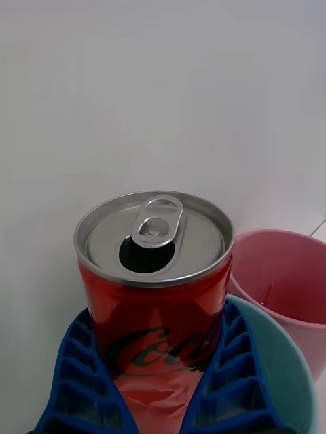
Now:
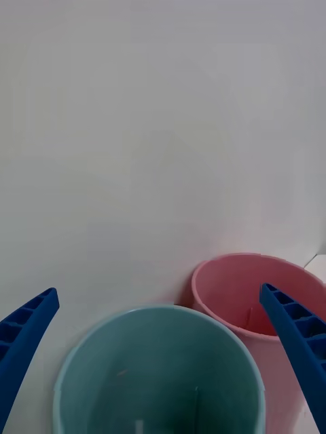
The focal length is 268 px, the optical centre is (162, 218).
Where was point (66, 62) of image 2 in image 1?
[122, 33]
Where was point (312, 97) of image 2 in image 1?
out of view
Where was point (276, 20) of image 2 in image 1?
out of view
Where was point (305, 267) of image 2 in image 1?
[312, 232]
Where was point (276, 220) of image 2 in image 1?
[297, 191]
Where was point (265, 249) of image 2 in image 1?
[284, 219]
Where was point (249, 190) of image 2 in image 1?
[280, 163]
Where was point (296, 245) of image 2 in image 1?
[309, 212]
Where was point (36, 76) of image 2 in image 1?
[90, 53]
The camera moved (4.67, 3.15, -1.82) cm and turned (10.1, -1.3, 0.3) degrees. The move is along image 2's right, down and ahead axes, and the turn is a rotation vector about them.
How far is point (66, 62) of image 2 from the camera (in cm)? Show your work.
In image 1: (122, 33)
Lens distortion: small
With the camera's turn undone = (122, 33) rotated by (-10.1, 1.3, -0.3) degrees = (131, 96)
Parallax in x = 131 − 66 = 65 px
Pixels from centre = 131 − 162 = -31 px
Depth = (focal length × move right − pixels from centre × move ahead) / parallax = (268 × 4.67 − (-31) × (-1.82)) / 65 = (1251.56 − 56.42) / 65 = 1195.14 / 65 = 18.4 cm
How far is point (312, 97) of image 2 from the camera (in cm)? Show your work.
In image 1: out of view, so can't triangulate
Depth by eye ≈ 47.0 cm
